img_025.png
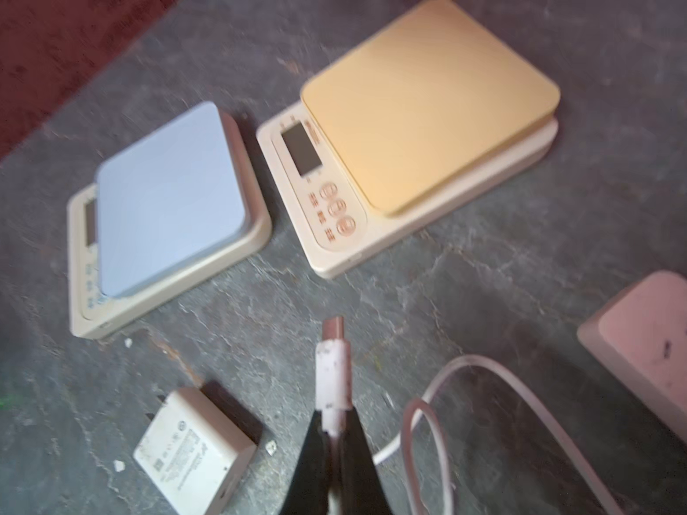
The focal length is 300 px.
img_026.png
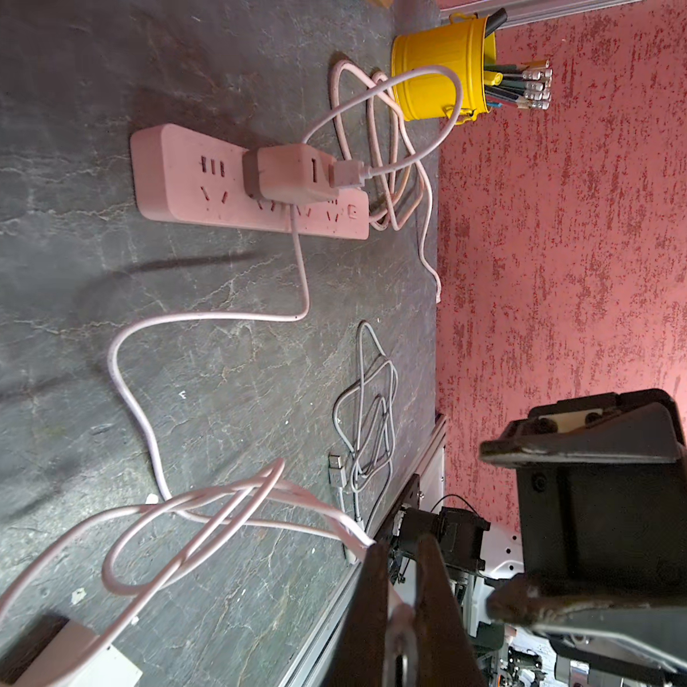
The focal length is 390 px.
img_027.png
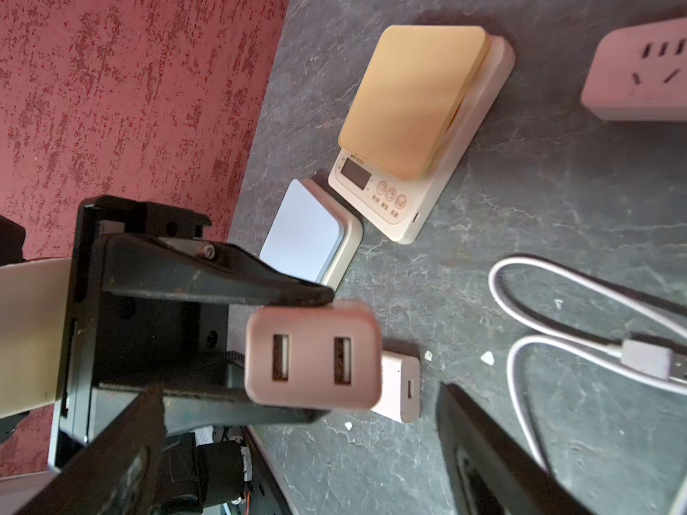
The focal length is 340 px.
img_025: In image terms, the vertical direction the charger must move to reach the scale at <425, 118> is up.
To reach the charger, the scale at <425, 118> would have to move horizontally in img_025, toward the left.
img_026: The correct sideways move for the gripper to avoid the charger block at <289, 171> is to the right.
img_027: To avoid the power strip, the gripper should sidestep left.
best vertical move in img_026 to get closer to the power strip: up
